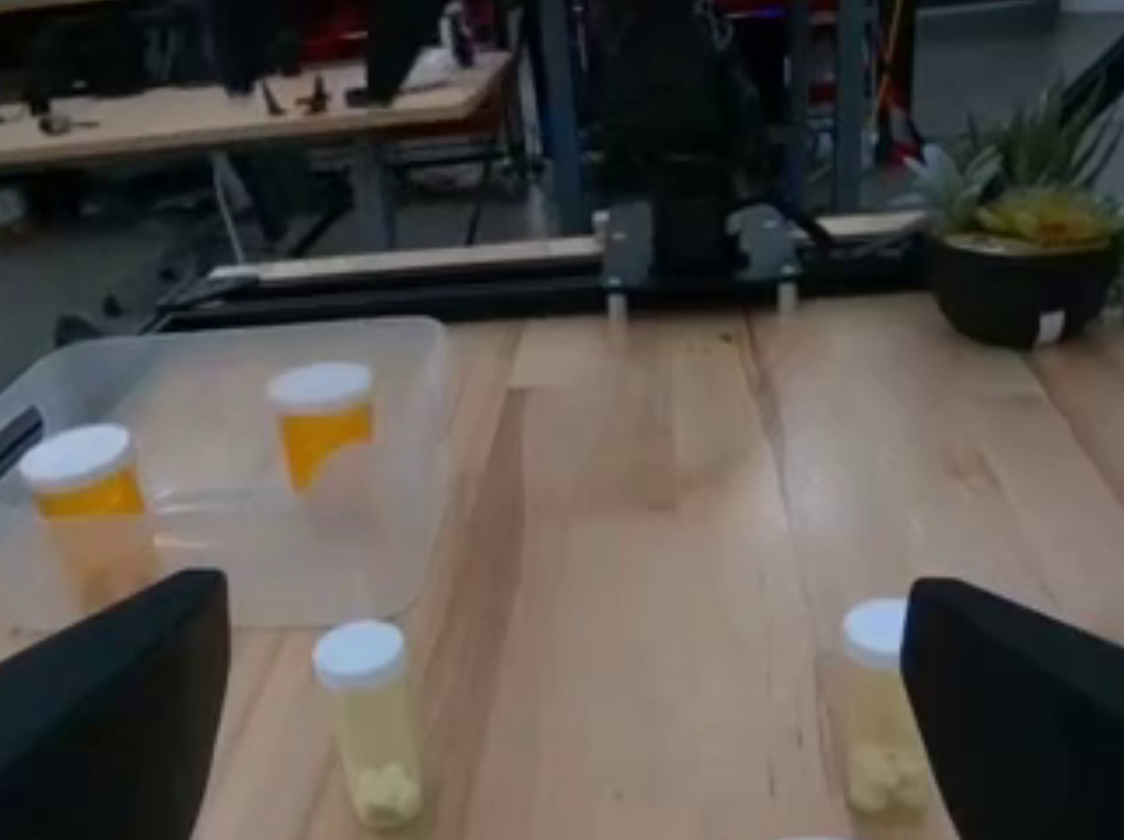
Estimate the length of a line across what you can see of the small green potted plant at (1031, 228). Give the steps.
True size ≈ 12.7 cm
Edge pixels: (975, 124), (1084, 327)
Size in pixels = sqrt((1084 - 975)^2 + (327 - 124)^2) = 230 px
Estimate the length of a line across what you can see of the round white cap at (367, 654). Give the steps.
True size ≈ 2.7 cm
Edge pixels: (313, 654), (404, 654)
Size in pixels = 404 - 313 = 91 px
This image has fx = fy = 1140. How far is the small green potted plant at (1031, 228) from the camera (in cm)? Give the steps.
Distance from the camera = focal length * true size / size in pixels = 1140 * 12.7 / 230 = 62.9 cm
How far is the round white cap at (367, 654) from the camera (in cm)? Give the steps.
Distance from the camera = focal length * true size / size in pixels = 1140 * 2.7 / 91 = 33.8 cm
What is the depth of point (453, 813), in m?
0.350
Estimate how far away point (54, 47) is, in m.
3.085
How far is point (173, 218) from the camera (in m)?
4.440
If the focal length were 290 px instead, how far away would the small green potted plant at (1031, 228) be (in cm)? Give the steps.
Distance from the camera = focal length * true size / size in pixels = 290 * 12.7 / 230 = 16.0 cm
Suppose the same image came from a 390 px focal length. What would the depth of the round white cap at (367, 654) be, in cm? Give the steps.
Distance from the camera = focal length * true size / size in pixels = 390 * 2.7 / 91 = 11.6 cm
